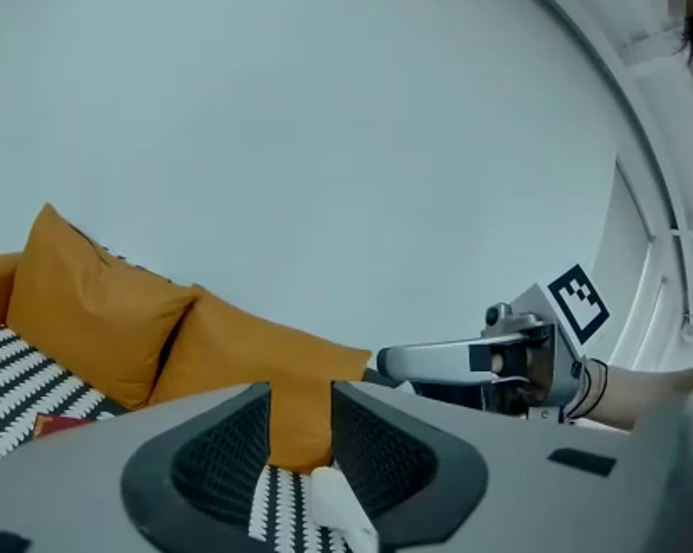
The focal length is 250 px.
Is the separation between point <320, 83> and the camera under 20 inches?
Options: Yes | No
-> No
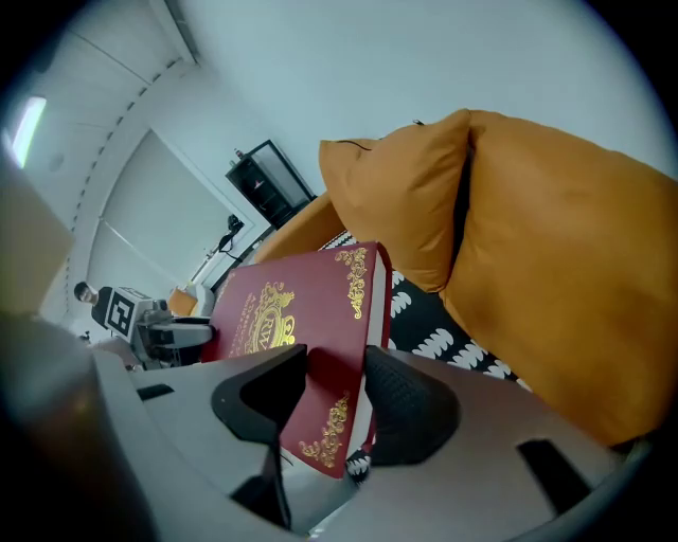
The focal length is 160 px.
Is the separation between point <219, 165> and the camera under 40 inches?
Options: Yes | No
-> No
